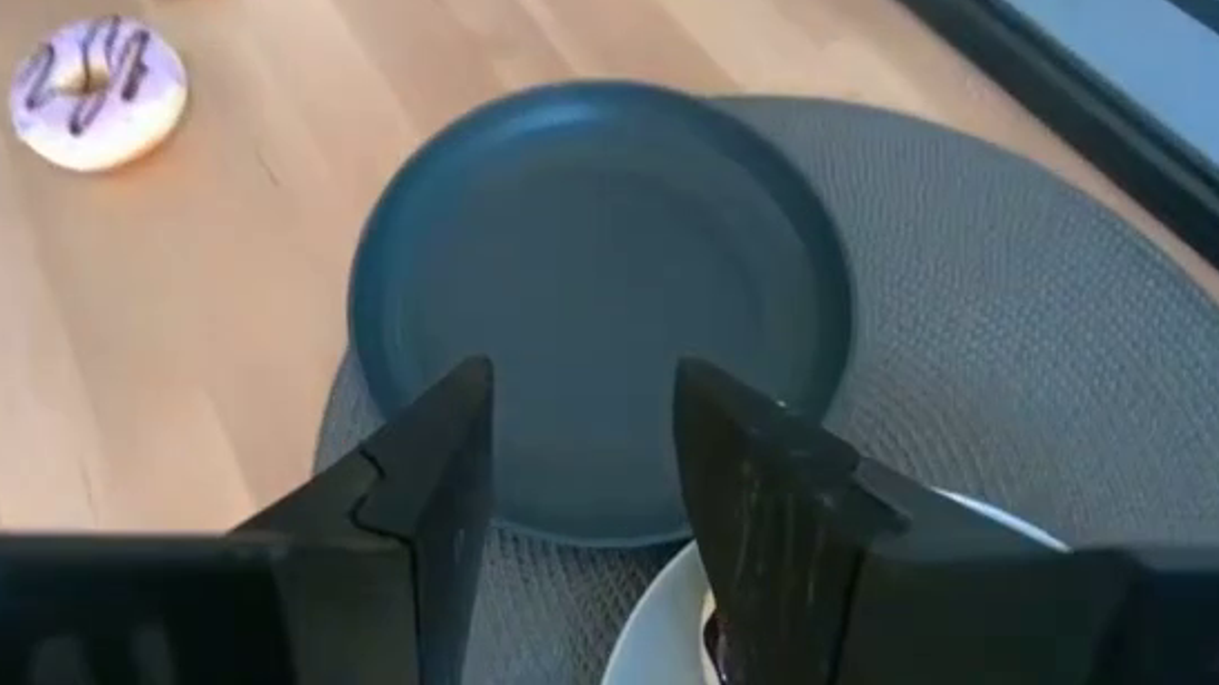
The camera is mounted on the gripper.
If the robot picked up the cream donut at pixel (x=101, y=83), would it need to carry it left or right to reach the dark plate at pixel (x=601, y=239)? right
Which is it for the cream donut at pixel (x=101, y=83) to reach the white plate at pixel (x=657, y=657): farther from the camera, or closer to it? closer
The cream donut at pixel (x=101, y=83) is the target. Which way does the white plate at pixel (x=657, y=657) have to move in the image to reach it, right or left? left
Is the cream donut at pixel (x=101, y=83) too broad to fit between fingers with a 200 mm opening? No
